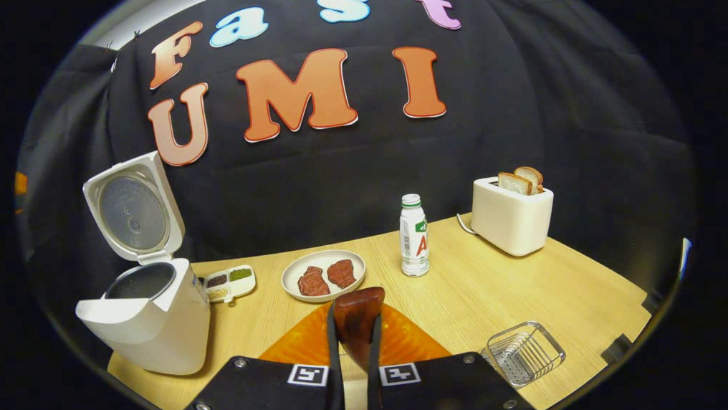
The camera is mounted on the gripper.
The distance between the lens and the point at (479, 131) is 716 mm.
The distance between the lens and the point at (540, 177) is 386 mm.
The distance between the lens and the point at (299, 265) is 545 mm.
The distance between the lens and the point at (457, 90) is 657 mm.
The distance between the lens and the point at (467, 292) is 368 mm.
